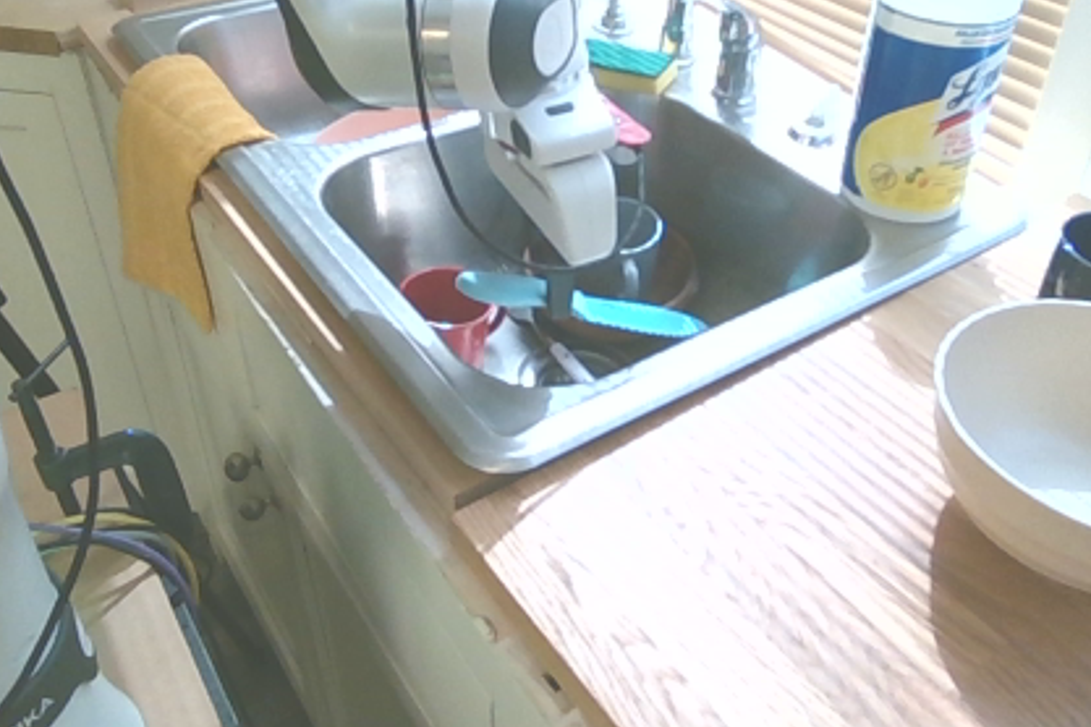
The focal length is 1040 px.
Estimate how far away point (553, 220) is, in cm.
76.7
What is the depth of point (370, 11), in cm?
65.5
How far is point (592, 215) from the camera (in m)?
0.737
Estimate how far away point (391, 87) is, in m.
0.669
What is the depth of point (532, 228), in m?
0.858
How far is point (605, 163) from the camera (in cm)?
73.6
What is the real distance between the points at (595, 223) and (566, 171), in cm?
4.3
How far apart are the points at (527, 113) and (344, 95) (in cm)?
13.1
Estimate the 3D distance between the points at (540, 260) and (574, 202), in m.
0.145
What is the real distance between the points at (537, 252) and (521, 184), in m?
0.068
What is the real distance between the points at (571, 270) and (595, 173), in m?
0.133
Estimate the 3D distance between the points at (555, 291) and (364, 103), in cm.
24.4
